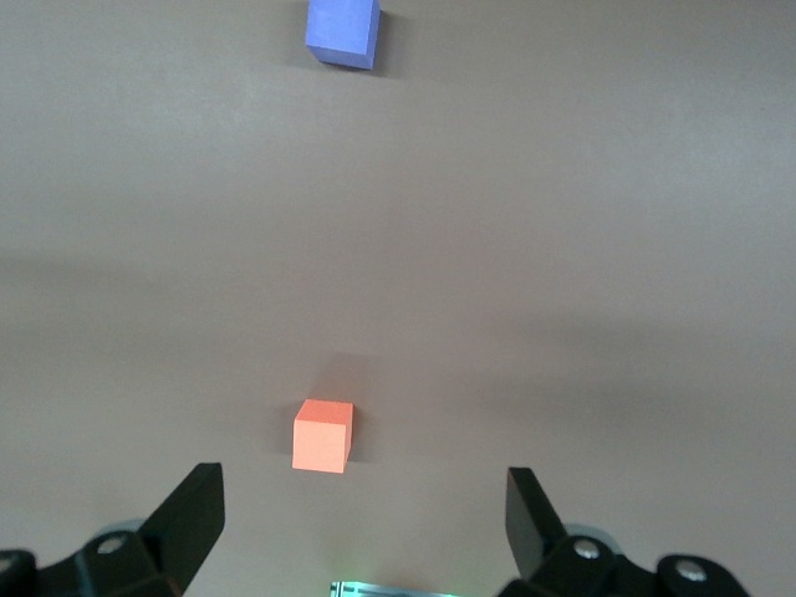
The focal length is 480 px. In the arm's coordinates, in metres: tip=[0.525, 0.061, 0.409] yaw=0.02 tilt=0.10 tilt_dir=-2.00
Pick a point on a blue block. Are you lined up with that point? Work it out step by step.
Blue block: at (341, 25)
Going straight down, the gripper lands at: (403, 279)
Error right in the picture ≈ -0.055 m
Error up in the picture ≈ 0.253 m
Picture right, in the arm's axes = (cos(yaw), sin(yaw)) = (cos(0.02), sin(0.02)) = (1.000, 0.020)
Picture up, in the arm's axes = (-sin(yaw), cos(yaw)) = (-0.020, 1.000)
Move = error right * picture right + error up * picture up = -0.055 * (1.000, 0.020) + 0.253 * (-0.020, 1.000) = (-0.060, 0.252) m
Target = tip + move = (0.525, 0.061) + (-0.060, 0.252) = (0.465, 0.313) m
Distance to move = sqrt((-0.060)^2 + 0.252^2) = 0.259 m
Lined up (within 0.02 m)? 0.259 >= 0.02, so no
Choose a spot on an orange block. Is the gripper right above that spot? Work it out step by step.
Orange block: at (321, 425)
Going straight down, the gripper lands at: (403, 279)
Error right in the picture ≈ -0.094 m
Error up in the picture ≈ -0.162 m
Picture right, in the arm's axes = (cos(yaw), sin(yaw)) = (cos(0.02), sin(0.02)) = (1.000, 0.020)
Picture up, in the arm's axes = (-sin(yaw), cos(yaw)) = (-0.020, 1.000)
Move = error right * picture right + error up * picture up = -0.094 * (1.000, 0.020) + (-0.162) * (-0.020, 1.000) = (-0.091, -0.164) m
Target = tip + move = (0.525, 0.061) + (-0.091, -0.164) = (0.434, -0.103) m
Distance to move = sqrt((-0.091)^2 + (-0.164)^2) = 0.188 m
Lined up (within 0.02 m)? 0.188 >= 0.02, so no
